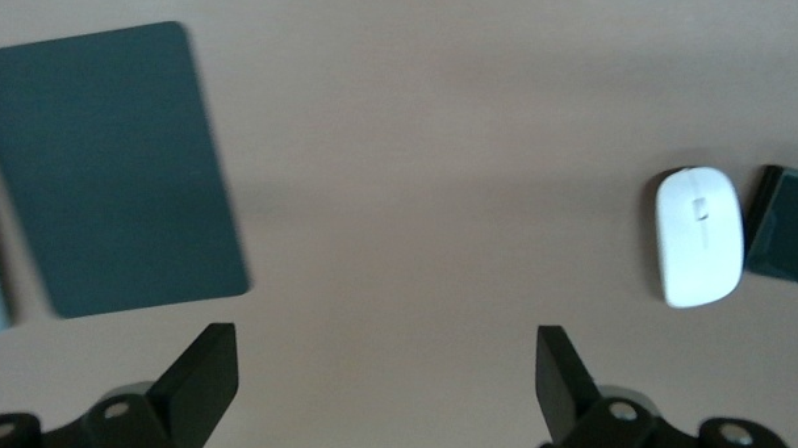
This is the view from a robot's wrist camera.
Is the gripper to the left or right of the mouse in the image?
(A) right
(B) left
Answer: B
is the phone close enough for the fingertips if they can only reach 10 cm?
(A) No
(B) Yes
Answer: A
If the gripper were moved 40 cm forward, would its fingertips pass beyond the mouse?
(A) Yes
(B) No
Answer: A
